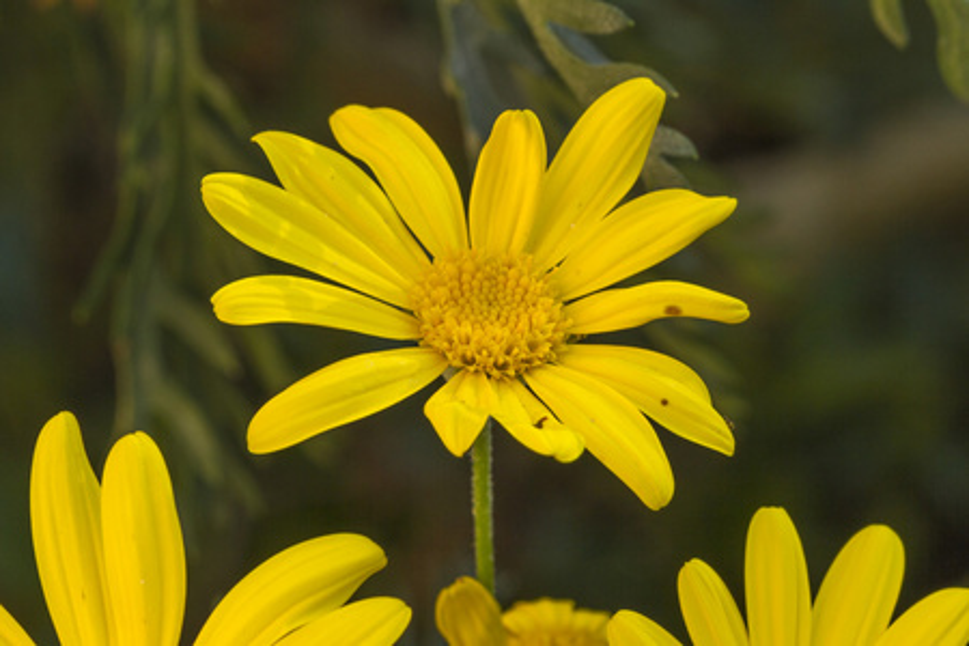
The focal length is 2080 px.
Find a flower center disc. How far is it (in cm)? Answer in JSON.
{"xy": [489, 315], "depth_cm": 21.6}
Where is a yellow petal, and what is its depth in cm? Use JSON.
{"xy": [300, 235], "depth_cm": 20.9}
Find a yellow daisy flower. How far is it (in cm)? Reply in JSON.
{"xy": [483, 283], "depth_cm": 21.8}
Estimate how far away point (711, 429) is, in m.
0.198
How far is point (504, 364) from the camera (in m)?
0.211
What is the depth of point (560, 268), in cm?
21.7
